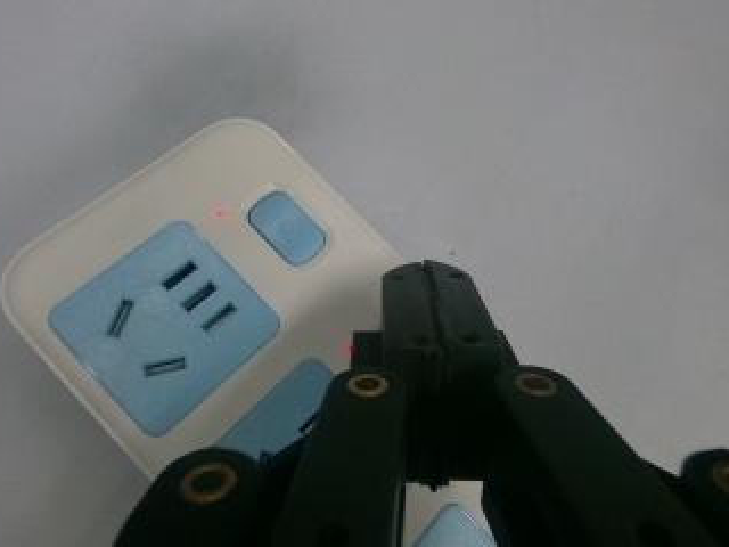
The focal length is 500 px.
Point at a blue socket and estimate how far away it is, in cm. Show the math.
Pixel: (165, 308)
Edge pixels: (98, 380), (228, 264)
Size in the image = √((228 - 98)² + (380 - 264)²) = 174 px
Actual size ≈ 3.4 cm
Depth = focal length × actual size / size in the image = 500 × 3.4 / 174 = 9.8 cm
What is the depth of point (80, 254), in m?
0.102
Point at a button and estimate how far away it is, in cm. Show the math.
Pixel: (285, 226)
Edge pixels: (259, 200), (316, 256)
Size in the image = √((316 - 259)² + (256 - 200)²) = 80 px
Actual size ≈ 1.9 cm
Depth = focal length × actual size / size in the image = 500 × 1.9 / 80 = 11.9 cm
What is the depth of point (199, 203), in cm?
11.2
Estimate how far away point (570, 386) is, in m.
0.072
